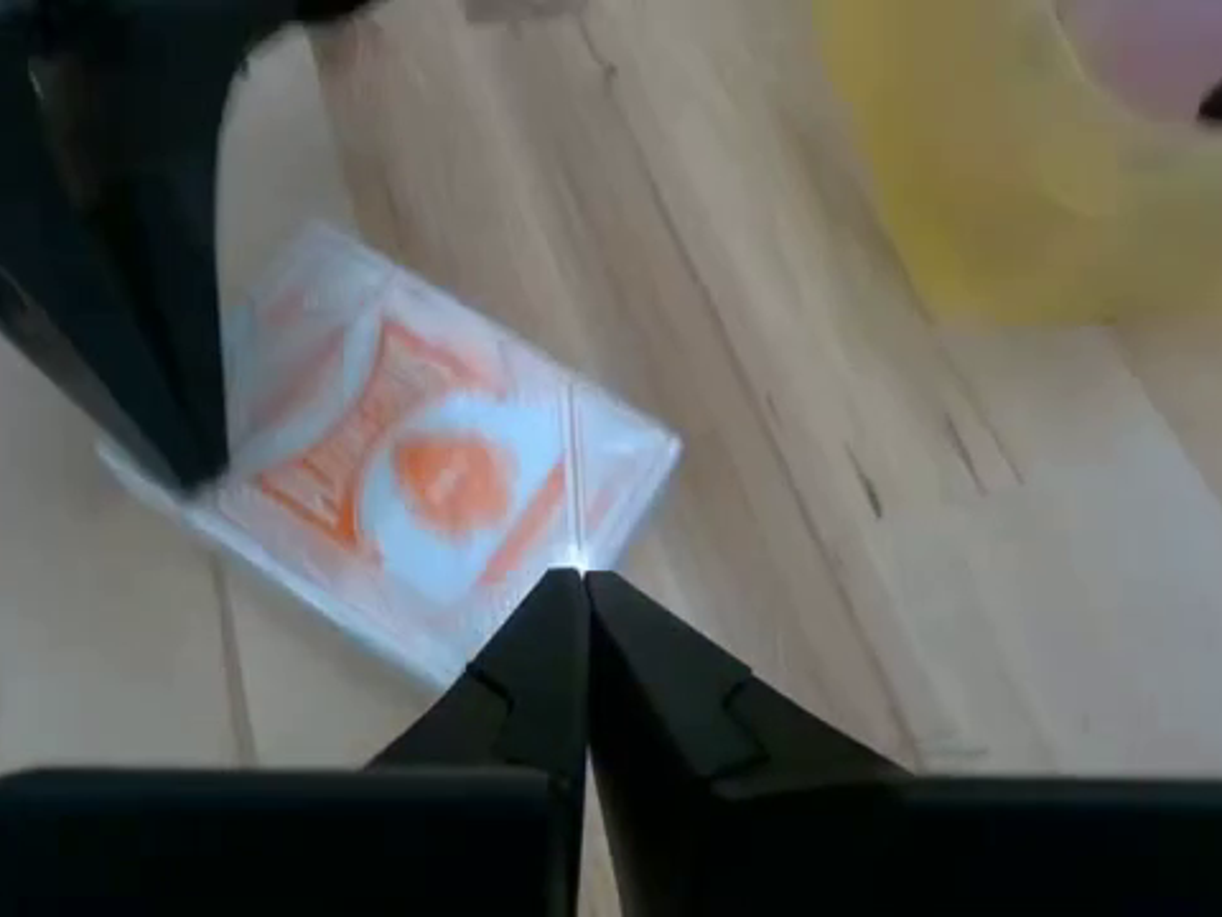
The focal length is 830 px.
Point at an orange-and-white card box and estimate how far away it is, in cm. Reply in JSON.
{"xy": [446, 472], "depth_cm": 17.0}
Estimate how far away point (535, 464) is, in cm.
17.1
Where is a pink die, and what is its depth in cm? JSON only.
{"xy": [1210, 62], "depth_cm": 15.8}
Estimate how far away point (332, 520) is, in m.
0.166
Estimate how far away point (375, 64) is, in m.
0.221
